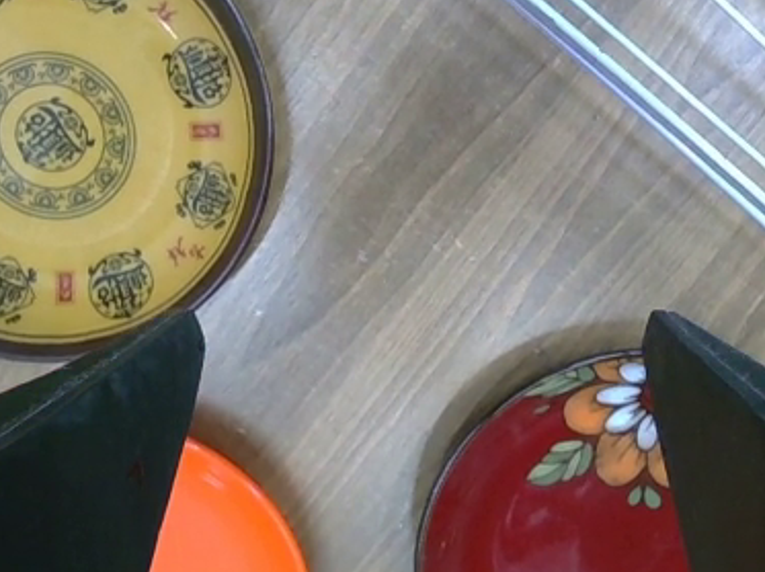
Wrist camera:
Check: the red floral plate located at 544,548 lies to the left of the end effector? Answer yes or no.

No

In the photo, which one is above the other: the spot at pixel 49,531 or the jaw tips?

The jaw tips

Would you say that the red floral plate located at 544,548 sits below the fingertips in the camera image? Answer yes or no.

Yes

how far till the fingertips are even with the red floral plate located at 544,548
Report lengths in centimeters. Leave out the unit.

1.9

